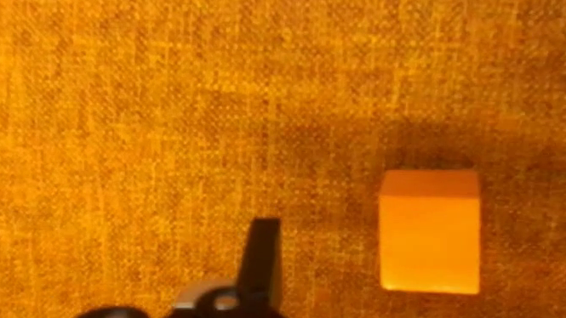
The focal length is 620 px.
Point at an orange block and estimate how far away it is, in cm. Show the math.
Location: (431, 232)
Edge pixels: (429, 169), (429, 292)
Apparent span = 292 - 169 = 123 px
Real span ≈ 3.2 cm
Distance from the camera = focal length * real span / apparent span = 620 * 3.2 / 123 = 16.1 cm
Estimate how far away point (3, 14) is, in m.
0.183
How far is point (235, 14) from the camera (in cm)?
17.1
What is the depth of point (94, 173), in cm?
19.1
